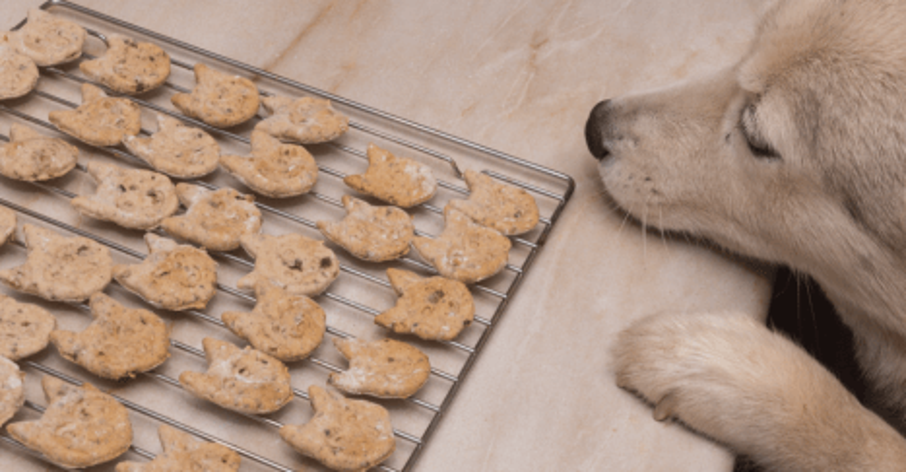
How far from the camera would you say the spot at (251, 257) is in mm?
I'd say 568 mm.
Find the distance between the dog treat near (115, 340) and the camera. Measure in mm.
Close to 522 mm.
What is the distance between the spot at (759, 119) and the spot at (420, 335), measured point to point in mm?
Looks like 178 mm.
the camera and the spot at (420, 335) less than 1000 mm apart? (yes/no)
Yes.
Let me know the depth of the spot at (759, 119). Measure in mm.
Depth: 547 mm.
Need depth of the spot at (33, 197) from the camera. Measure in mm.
Close to 583 mm.
